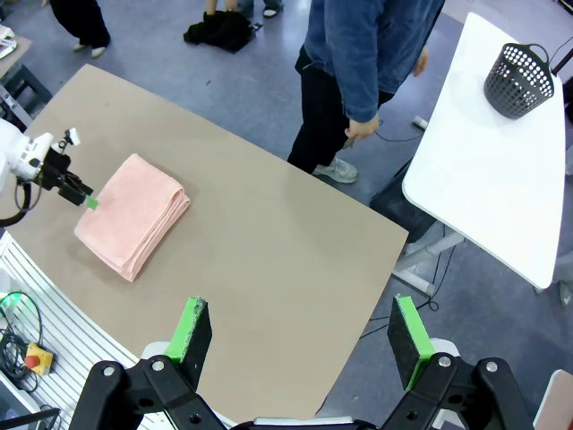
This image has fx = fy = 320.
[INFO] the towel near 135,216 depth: 684 mm
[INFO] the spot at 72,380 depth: 717 mm
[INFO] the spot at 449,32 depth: 2401 mm
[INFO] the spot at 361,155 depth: 1857 mm
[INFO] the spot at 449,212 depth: 809 mm
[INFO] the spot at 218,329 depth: 674 mm
